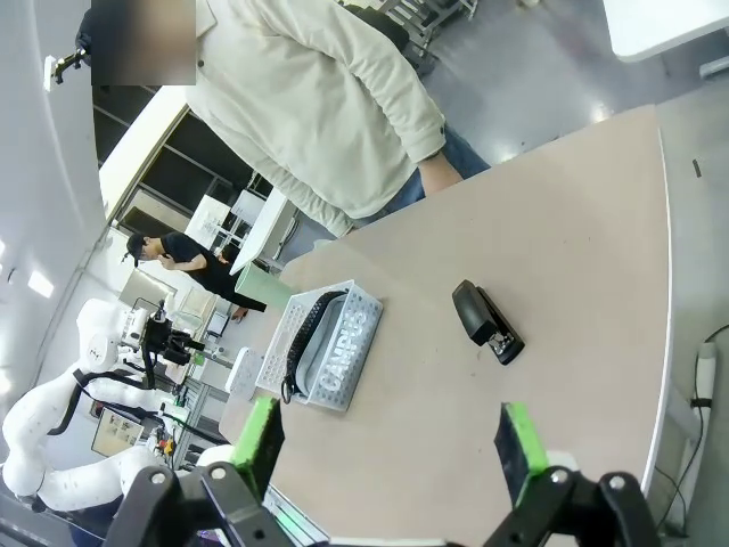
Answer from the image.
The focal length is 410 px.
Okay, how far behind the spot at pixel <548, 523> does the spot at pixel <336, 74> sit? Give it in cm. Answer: around 62.5 cm
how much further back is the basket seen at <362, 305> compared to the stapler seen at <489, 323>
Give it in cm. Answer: around 27.3 cm
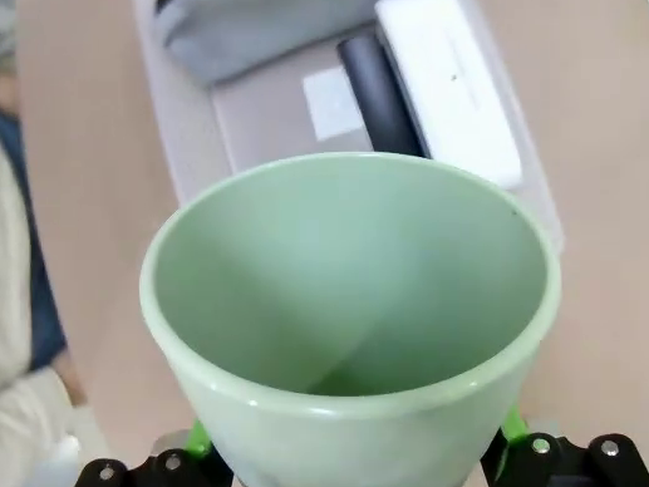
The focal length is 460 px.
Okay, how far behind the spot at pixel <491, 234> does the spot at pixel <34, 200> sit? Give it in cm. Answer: around 30.0 cm
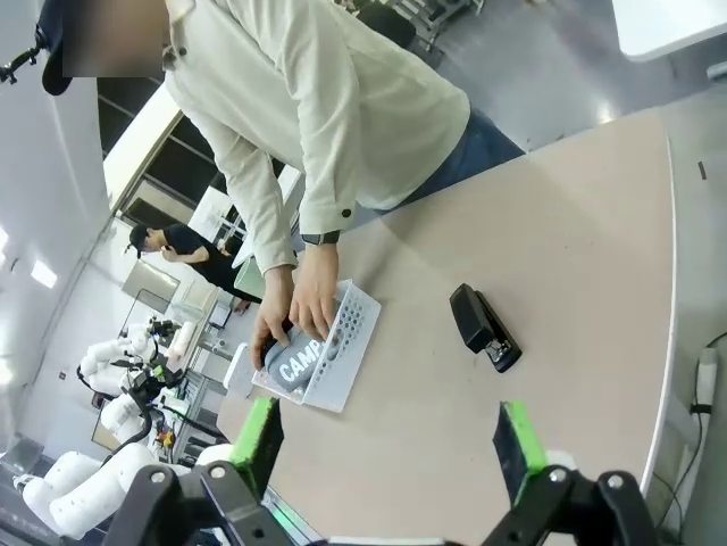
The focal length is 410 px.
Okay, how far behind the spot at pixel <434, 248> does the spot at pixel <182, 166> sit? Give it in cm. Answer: around 552.8 cm
